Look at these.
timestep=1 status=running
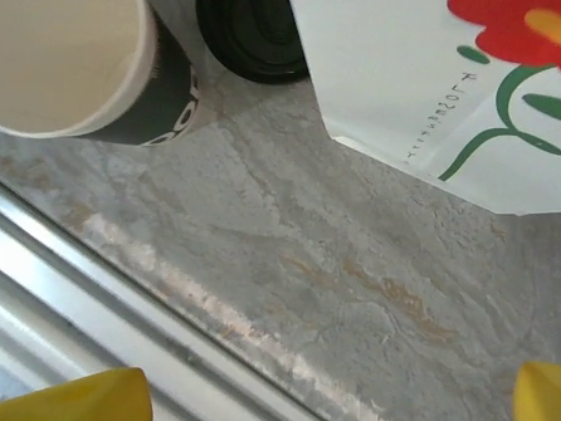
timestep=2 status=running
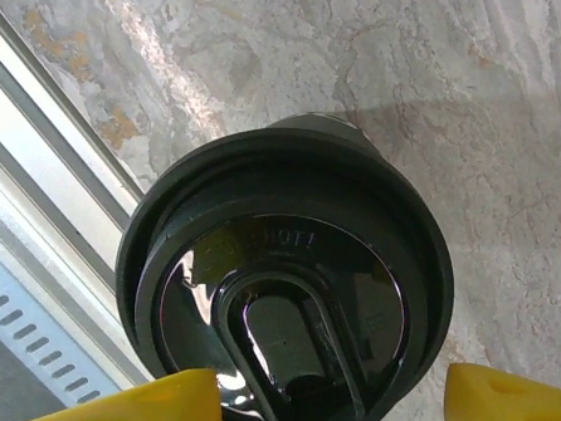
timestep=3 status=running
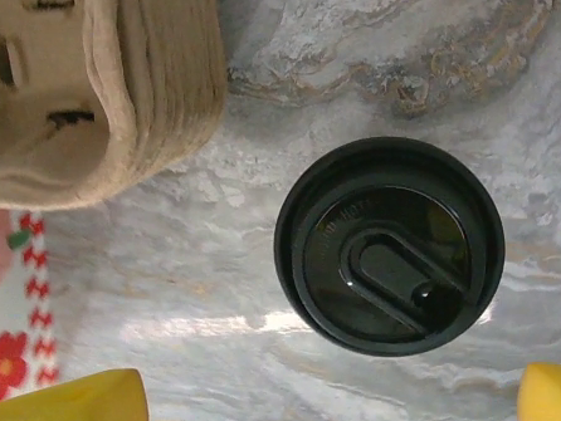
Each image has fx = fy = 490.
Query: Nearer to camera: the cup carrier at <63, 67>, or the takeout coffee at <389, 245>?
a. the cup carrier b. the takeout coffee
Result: b
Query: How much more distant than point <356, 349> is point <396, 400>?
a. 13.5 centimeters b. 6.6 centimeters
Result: a
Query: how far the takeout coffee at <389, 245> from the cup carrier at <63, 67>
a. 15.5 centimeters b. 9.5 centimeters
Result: a
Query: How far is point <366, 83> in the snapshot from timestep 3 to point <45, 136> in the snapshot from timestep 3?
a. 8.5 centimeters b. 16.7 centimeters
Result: b
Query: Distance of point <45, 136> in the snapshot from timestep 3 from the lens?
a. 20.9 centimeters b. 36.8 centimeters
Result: a
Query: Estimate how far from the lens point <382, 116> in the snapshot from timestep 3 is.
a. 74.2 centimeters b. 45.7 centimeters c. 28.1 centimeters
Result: c
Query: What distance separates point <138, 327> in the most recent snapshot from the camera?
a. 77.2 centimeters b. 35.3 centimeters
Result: b
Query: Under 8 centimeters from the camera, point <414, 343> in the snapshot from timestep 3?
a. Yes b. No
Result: b
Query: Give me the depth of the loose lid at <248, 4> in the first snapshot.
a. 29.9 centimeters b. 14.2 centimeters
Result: a
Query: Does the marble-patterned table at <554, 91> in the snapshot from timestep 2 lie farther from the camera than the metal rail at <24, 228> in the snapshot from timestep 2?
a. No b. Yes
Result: a
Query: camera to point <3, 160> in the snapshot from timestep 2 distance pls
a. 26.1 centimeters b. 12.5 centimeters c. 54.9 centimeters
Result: a
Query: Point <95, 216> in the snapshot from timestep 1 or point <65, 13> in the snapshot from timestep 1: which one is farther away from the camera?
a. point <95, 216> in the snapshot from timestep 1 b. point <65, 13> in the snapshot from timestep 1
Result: a
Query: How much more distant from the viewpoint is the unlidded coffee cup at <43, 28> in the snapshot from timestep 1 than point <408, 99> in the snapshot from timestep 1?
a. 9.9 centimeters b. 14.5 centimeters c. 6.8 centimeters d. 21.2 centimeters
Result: a
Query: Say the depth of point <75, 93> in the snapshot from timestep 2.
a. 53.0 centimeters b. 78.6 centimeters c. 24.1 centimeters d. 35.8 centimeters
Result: c
